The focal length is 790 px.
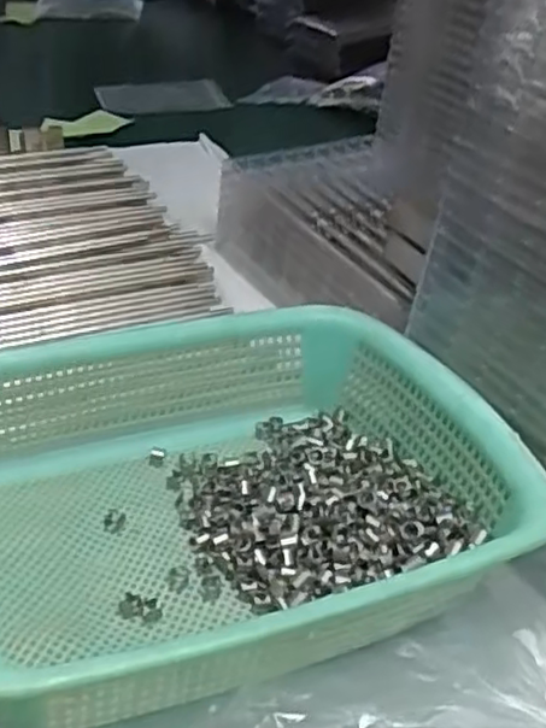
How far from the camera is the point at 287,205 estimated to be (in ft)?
2.178

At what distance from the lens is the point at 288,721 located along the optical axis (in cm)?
34.2

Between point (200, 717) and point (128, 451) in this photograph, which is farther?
point (128, 451)

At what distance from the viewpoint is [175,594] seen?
0.400 meters

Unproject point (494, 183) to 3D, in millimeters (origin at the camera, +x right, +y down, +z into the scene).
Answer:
(109, -89, 406)

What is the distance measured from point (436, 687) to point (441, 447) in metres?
0.132

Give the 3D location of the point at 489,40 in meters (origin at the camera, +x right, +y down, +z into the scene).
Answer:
(0.103, -0.154, 0.390)

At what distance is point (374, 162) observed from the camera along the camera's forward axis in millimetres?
750

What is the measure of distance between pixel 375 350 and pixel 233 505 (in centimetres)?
13.5

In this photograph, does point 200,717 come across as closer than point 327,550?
Yes

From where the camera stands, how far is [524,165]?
39.1 cm

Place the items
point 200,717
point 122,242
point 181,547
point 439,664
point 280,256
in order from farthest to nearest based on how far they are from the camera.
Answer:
point 122,242, point 280,256, point 181,547, point 439,664, point 200,717

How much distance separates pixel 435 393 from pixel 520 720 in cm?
17.2

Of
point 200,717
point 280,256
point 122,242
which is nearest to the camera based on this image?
point 200,717

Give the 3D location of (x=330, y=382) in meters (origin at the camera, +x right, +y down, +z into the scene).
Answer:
(0.037, 0.012, 0.517)

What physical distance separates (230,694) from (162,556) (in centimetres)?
9.1

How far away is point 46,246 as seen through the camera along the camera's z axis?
2.210 ft

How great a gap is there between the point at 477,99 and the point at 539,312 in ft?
0.366

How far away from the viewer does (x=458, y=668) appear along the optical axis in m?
0.384

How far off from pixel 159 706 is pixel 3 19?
148.1cm

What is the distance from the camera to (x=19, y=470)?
0.456 meters

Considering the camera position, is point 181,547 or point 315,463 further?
point 315,463

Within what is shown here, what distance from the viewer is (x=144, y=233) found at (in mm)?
709
